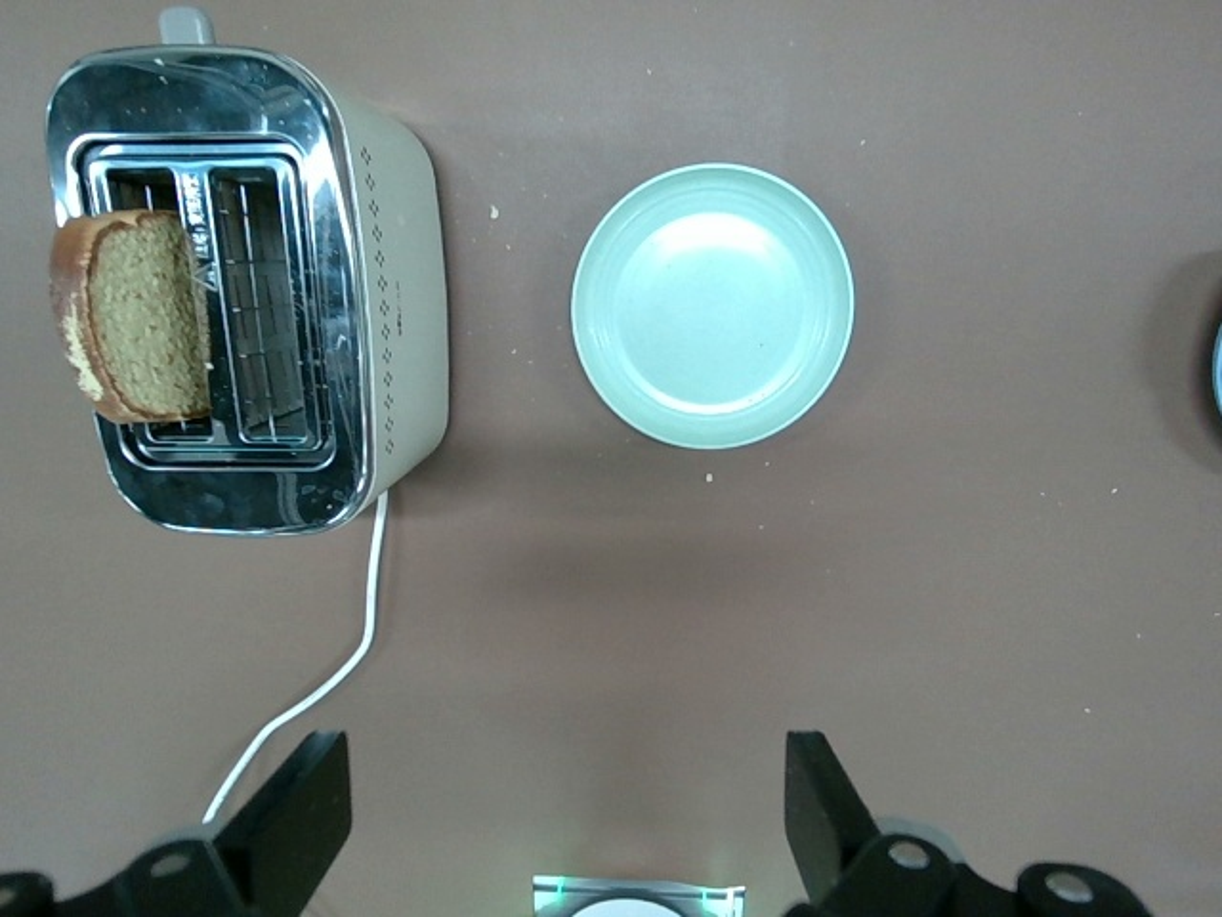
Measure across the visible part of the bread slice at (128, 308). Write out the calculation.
True size ≈ 9.9 cm
Endpoints: (118, 213), (141, 420)
Size in pixels = √((141 - 118)² + (420 - 213)²) = 208 px
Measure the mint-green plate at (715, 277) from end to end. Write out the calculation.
True size ≈ 19.7 cm
Endpoints: (712, 165), (712, 447)
Size in pixels = 447 - 165 = 282 px
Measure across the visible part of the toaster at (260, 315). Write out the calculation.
True size ≈ 24.1 cm
Endpoints: (224, 46), (290, 531)
Size in pixels = √((290 - 224)² + (531 - 46)²) = 489 px
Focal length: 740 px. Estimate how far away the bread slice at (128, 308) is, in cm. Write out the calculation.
Distance from the camera = focal length · true size / size in pixels = 740 · 9.9 / 208 = 35.2 cm
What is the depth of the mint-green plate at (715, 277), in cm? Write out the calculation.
Distance from the camera = focal length · true size / size in pixels = 740 · 19.7 / 282 = 51.7 cm
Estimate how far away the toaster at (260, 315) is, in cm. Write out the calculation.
Distance from the camera = focal length · true size / size in pixels = 740 · 24.1 / 489 = 36.5 cm
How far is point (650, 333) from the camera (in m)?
0.54
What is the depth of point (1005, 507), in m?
0.57
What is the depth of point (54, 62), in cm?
52.2
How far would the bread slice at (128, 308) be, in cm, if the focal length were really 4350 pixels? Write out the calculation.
Distance from the camera = focal length · true size / size in pixels = 4350 · 9.9 / 208 = 207.0 cm
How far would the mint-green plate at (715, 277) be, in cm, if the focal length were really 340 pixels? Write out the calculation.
Distance from the camera = focal length · true size / size in pixels = 340 · 19.7 / 282 = 23.8 cm
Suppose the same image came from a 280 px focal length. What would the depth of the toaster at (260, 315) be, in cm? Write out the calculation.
Distance from the camera = focal length · true size / size in pixels = 280 · 24.1 / 489 = 13.8 cm
